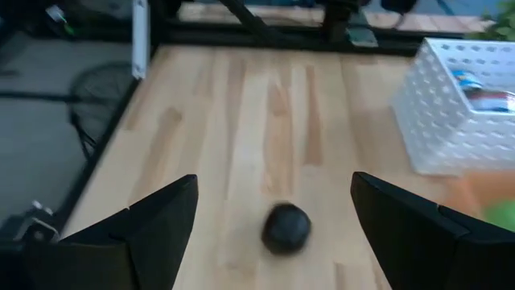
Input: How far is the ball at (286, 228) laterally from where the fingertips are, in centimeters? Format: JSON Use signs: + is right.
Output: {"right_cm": 2}
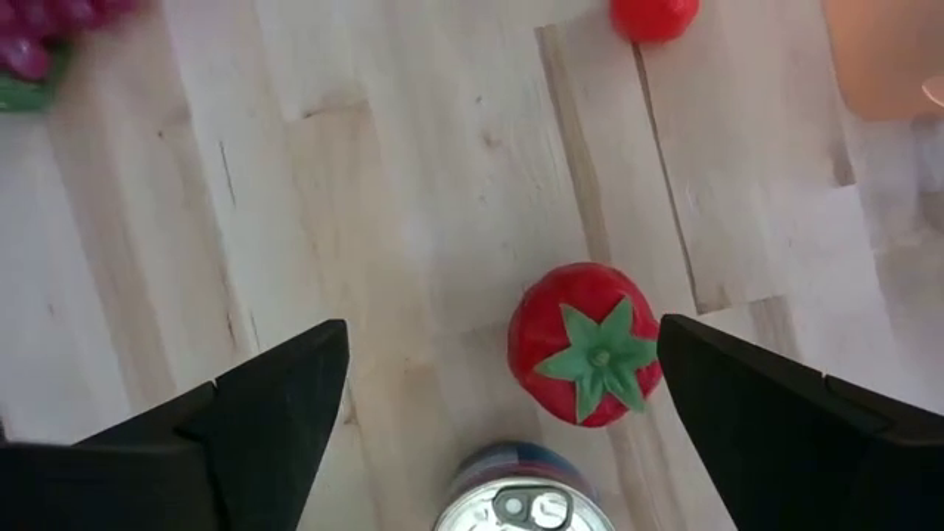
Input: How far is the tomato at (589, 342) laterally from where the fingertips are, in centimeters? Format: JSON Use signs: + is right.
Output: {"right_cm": 3}
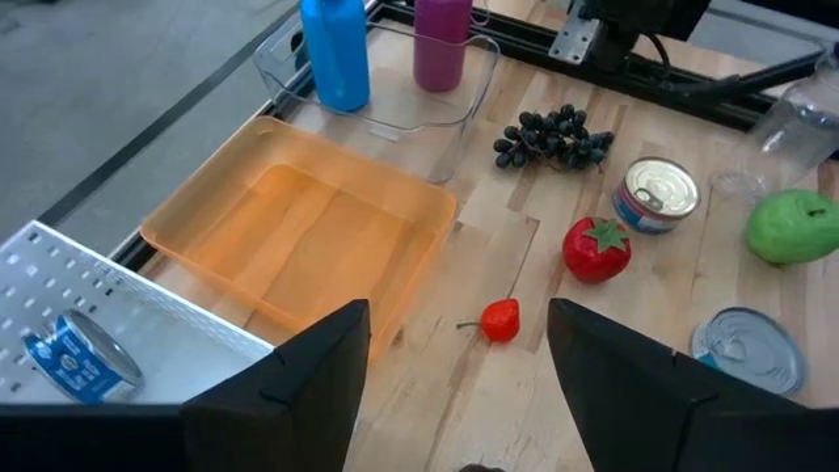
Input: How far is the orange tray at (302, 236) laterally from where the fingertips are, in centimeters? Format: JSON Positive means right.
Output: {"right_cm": -15}
